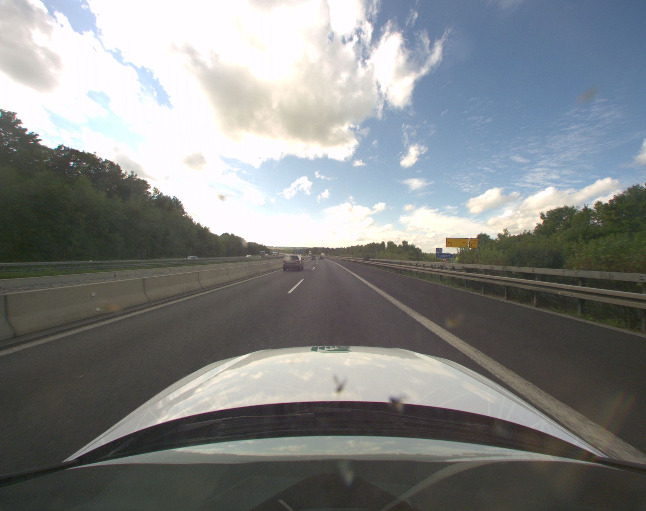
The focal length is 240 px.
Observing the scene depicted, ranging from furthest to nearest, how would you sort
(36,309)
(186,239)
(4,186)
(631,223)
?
(186,239) → (631,223) → (4,186) → (36,309)

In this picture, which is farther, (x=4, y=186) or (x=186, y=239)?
(x=186, y=239)

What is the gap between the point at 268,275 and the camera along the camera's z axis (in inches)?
778

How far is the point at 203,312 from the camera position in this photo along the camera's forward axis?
22.0 feet

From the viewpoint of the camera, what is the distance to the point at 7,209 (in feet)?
96.3

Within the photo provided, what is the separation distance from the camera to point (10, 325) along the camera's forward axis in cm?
479

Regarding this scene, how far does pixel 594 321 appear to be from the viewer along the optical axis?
229 inches

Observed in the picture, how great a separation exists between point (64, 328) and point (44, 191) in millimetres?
44552

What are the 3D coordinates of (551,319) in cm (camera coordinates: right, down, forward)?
(515, 149, 556)

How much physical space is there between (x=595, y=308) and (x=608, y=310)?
1072 millimetres

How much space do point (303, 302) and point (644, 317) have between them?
8158 millimetres

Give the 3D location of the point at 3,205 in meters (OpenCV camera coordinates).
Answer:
(-38.78, -5.77, 28.91)

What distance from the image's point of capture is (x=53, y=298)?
5602 mm

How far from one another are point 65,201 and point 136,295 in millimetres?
42891

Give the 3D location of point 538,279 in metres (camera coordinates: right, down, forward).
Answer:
(6.92, 0.81, 7.92)

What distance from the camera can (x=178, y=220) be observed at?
66315mm

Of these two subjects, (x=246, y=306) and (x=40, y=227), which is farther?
(x=40, y=227)

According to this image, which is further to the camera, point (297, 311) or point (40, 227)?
point (40, 227)

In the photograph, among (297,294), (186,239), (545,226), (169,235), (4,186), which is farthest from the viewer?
(186,239)

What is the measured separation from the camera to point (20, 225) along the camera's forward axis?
100 feet

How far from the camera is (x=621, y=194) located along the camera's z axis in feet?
109

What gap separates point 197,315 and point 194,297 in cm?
339

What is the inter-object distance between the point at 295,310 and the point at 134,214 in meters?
56.6
